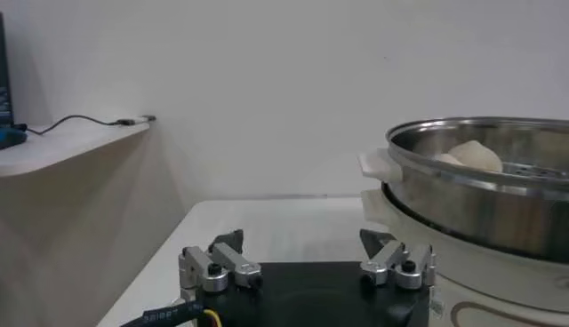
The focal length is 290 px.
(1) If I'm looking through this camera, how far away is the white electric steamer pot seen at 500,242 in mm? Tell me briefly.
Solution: Maybe 254 millimetres.
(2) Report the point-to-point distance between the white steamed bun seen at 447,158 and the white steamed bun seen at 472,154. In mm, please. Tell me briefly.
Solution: About 32 millimetres.
